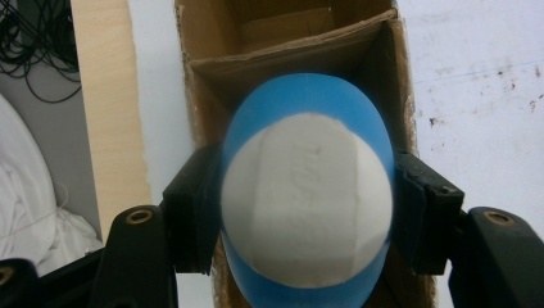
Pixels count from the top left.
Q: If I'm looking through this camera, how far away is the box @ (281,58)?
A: About 5.2 in
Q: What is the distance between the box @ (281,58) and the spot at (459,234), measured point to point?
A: About 4.0 in
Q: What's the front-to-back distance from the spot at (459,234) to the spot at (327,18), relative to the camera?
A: About 8.1 in
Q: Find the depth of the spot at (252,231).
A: About 2.7 in
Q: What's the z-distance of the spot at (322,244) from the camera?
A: About 2.6 in
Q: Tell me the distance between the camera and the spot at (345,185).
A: About 2.7 in
